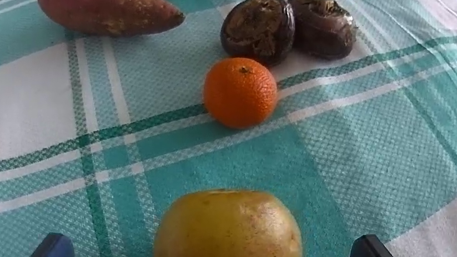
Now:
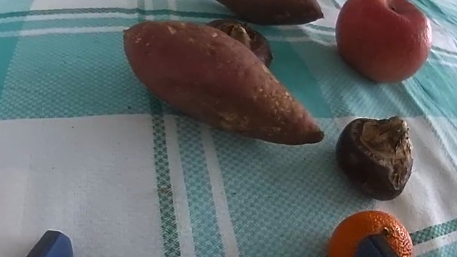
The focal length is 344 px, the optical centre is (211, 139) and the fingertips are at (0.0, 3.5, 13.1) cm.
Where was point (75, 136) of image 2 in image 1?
[16, 70]
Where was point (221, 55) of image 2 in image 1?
out of view
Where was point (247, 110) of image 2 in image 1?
[119, 14]
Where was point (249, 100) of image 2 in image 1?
[118, 6]
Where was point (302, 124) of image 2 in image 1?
[164, 12]
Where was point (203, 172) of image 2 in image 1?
[103, 67]
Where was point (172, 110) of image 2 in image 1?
[81, 35]
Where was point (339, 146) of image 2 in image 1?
[222, 26]
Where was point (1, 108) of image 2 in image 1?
out of view
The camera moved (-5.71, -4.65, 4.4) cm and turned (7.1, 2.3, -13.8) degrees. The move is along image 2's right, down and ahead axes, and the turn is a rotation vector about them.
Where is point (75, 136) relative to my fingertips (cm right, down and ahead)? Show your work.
Same point in image 1: (16, 70)
Lens distortion: too large to triangulate
Estimated depth ≈ 14.2 cm
Right of the camera ≈ -5.9 cm
Down from the camera ≈ -0.1 cm
From the fingertips = (right, down, depth) − fingertips = (-5.9, -0.1, 14.2) − (0.0, 3.5, 13.1) = (-5.9, -3.6, 1.1) cm
Is that point where the fingertips would close? no
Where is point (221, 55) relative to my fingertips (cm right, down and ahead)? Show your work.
Same point in image 1: out of view, so can't triangulate
Estimated depth ≈ 13.7 cm
Right of the camera = (x − centre x) × depth ÷ focal length = (221 − 211) × 13.7 ÷ 344 = 0.4 cm
Down from the camera = (y − centre y) × depth ÷ focal length = (55 − 139) × 13.7 ÷ 344 = -3.3 cm
From the fingertips = (right, down, depth) − fingertips = (0.4, -3.3, 13.7) − (0.0, 3.5, 13.1) = (0.4, -6.8, 0.6) cm
Is that point where the fingertips would close? no
